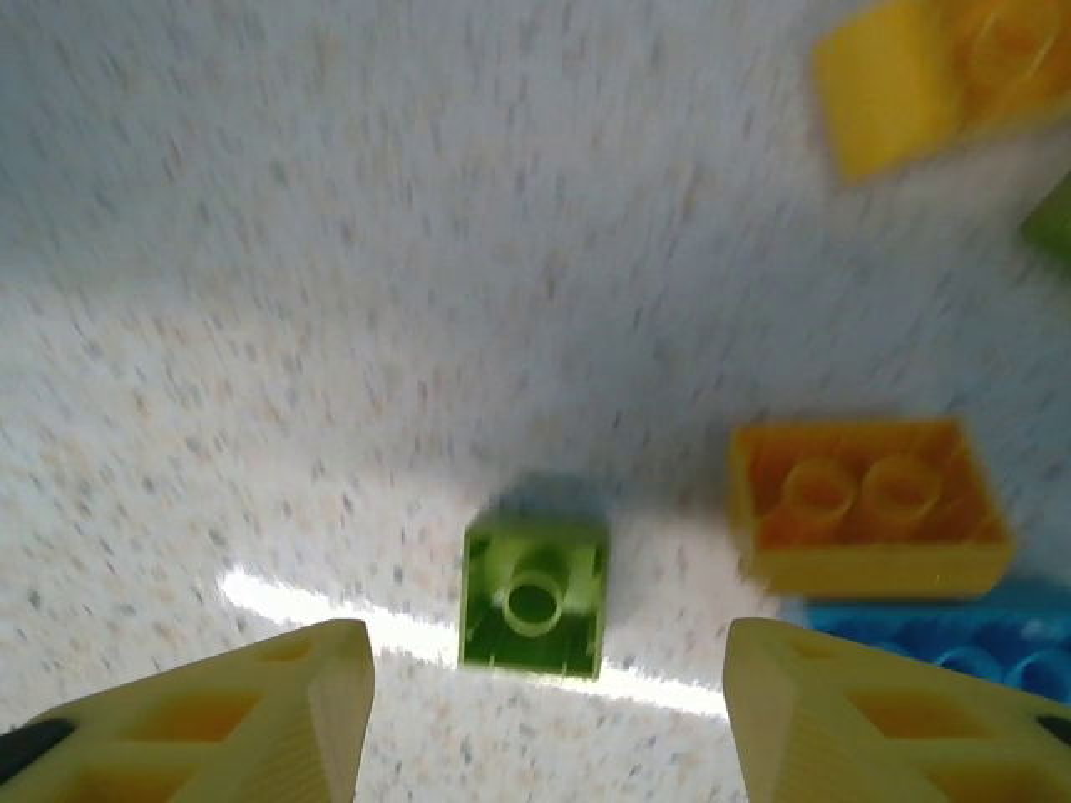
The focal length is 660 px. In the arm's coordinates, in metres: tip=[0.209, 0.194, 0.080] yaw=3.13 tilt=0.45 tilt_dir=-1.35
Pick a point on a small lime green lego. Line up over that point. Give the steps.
Small lime green lego: at (532, 596)
Spot straight below the gripper: (573, 557)
Offset right in the image ≈ -0.009 m
Offset up in the image ≈ -0.009 m
Image right, in the arm's axes = (cos(yaw), sin(yaw)) = (cos(3.13), sin(3.13)) = (-1.000, 0.012)
Image up, in the arm's axes = (-sin(yaw), cos(yaw)) = (-0.012, -1.000)
Move = offset right · image right + offset up · image up = -0.009 · (-1.000, 0.012) + (-0.009) · (-0.012, -1.000) = (0.009, 0.009) m
New position = tip + move = (0.209, 0.194) + (0.009, 0.009) = (0.218, 0.203) m
Distance to move = √(0.009² + 0.009²) = 0.013 m
Lined up before moving (within 0.02 m)? 0.013 < 0.02, so yes
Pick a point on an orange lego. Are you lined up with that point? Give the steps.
Orange lego: at (871, 507)
Spot straight below the gripper: (573, 557)
Offset right in the image ≈ 0.060 m
Offset up in the image ≈ 0.013 m
Image right, in the arm's axes = (cos(yaw), sin(yaw)) = (cos(3.13), sin(3.13)) = (-1.000, 0.012)
Image up, in the arm's axes = (-sin(yaw), cos(yaw)) = (-0.012, -1.000)
Move = offset right · image right + offset up · image up = 0.060 · (-1.000, 0.012) + 0.013 · (-0.012, -1.000) = (-0.060, -0.012) m
New position = tip + move = (0.209, 0.194) + (-0.060, -0.012) = (0.149, 0.182) m
Distance to move = √((-0.060)² + (-0.012)²) = 0.061 m
Lined up (within 0.02 m)? 0.061 ≥ 0.02, so no
